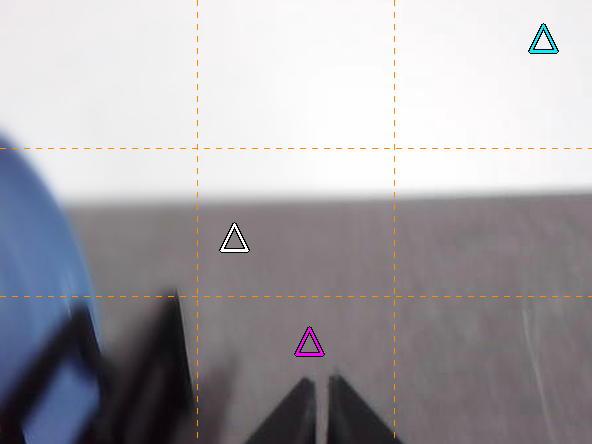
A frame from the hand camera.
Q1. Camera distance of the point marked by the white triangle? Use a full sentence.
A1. The estimated depth of the point marked by the white triangle from the camera is 651 millimetres.

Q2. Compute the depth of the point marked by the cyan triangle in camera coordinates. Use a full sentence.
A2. The camera is separated from the point marked by the cyan triangle by 670 millimetres.

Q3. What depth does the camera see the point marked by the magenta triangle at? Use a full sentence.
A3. From where the picture was taken, the point marked by the magenta triangle is about 446 millimetres away.

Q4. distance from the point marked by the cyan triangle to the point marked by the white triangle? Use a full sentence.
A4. The actual distance between the point marked by the cyan triangle and the point marked by the white triangle is close to 408 millimetres.

